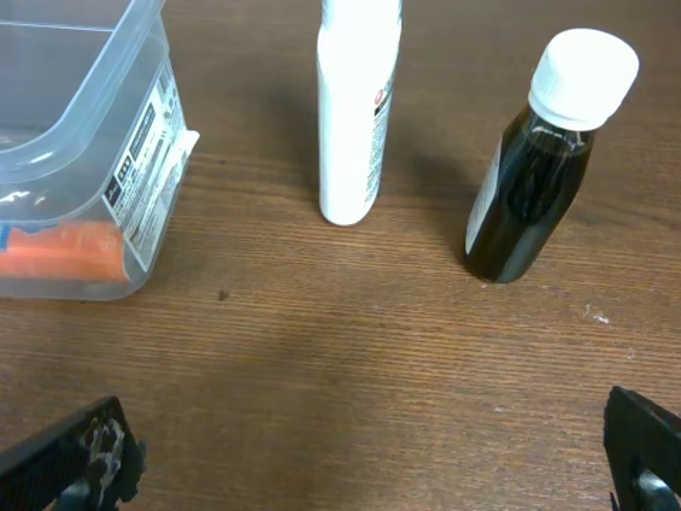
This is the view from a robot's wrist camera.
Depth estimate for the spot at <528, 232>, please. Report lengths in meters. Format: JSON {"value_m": 0.192}
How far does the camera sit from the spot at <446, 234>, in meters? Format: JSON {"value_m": 0.247}
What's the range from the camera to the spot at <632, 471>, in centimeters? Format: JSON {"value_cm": 7.6}
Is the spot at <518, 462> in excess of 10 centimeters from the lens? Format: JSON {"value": true}
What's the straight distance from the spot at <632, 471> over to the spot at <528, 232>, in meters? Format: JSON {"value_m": 0.129}
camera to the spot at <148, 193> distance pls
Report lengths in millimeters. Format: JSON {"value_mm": 200}
